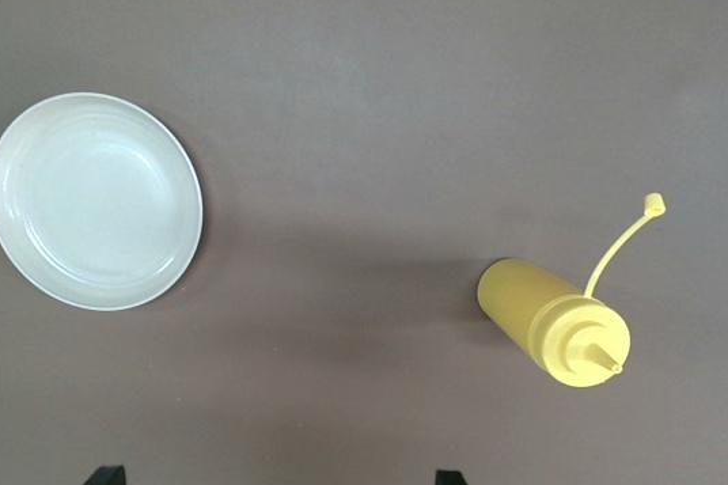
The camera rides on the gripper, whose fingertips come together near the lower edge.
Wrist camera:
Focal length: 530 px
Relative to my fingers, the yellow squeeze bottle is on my right.
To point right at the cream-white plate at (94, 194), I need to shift 20.0 centimetres left and 11.2 centimetres up.
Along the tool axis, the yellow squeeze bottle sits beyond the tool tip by 19.0 centimetres.
